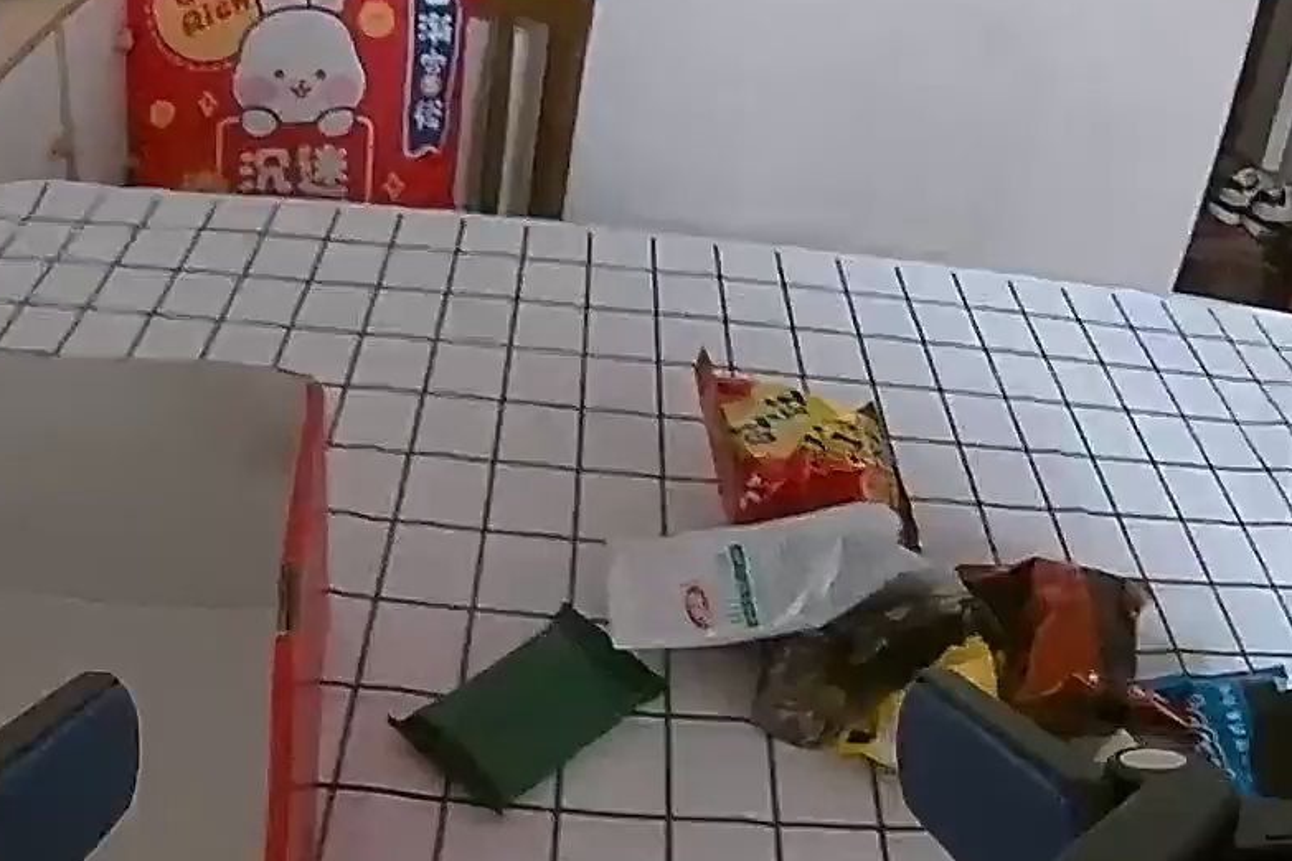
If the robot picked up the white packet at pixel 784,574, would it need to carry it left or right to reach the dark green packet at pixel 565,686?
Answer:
Left
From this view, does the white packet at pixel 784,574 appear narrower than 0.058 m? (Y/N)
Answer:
Y
